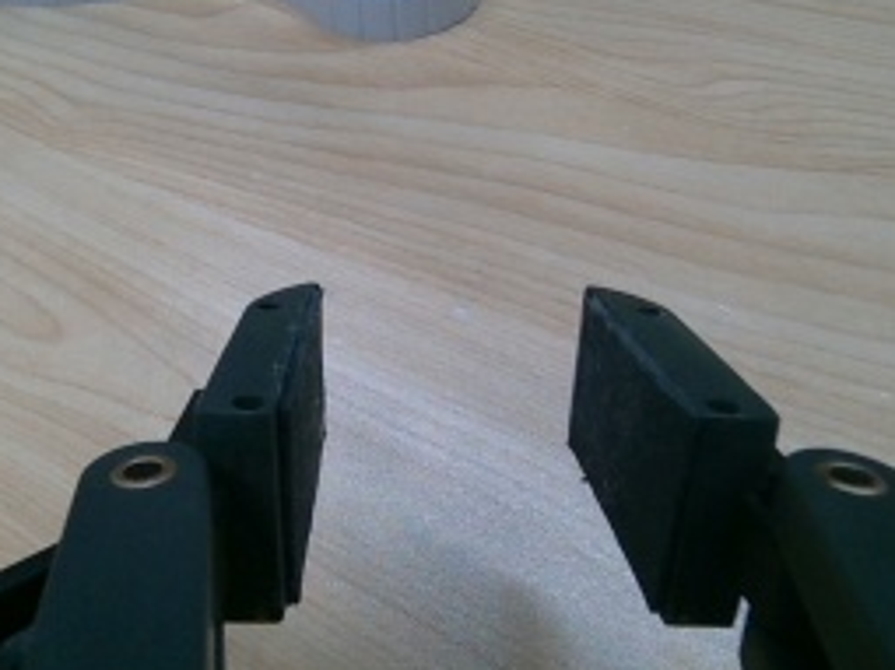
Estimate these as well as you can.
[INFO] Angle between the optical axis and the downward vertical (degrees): 39 degrees
